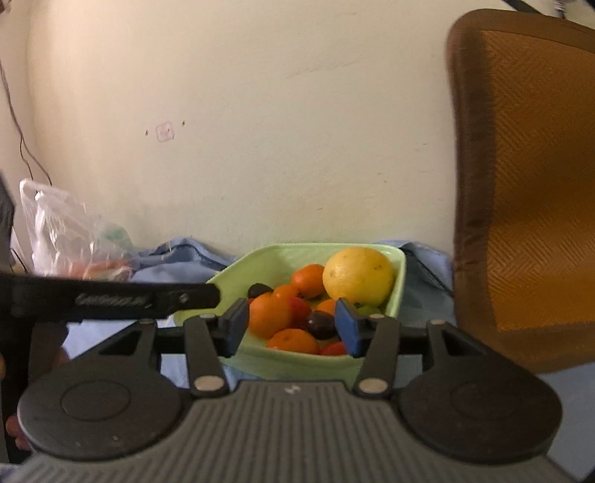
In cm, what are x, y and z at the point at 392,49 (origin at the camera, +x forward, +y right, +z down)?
(19.3, 9.1, -16.9)

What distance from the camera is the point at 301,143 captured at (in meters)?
0.268

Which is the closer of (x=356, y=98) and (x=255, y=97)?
(x=356, y=98)

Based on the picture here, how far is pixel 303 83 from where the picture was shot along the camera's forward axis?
0.238m

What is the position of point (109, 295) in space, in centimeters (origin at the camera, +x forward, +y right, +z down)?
(9.7, -7.7, 2.4)

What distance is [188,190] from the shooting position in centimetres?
34.9

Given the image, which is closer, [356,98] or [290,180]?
[356,98]

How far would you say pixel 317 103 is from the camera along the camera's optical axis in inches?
9.59

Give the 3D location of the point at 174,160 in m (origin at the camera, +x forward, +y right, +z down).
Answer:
(0.337, -0.155, -0.104)

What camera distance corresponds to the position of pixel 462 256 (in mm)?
232

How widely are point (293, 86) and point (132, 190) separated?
31.0 centimetres

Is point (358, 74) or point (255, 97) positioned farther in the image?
point (255, 97)

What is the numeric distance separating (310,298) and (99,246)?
33.8 cm

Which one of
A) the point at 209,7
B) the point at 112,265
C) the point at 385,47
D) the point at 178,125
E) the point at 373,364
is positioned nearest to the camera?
the point at 373,364

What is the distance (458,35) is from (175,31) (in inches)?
12.31

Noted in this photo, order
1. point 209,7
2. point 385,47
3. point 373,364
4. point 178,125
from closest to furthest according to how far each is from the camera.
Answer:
point 373,364 → point 385,47 → point 209,7 → point 178,125

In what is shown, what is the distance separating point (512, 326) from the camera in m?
0.158

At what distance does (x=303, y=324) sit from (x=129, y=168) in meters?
0.359

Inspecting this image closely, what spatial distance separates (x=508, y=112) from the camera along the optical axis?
0.156 metres

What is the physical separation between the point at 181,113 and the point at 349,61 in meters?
0.210

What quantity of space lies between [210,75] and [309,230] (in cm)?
21.3

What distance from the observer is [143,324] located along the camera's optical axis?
8.0 centimetres
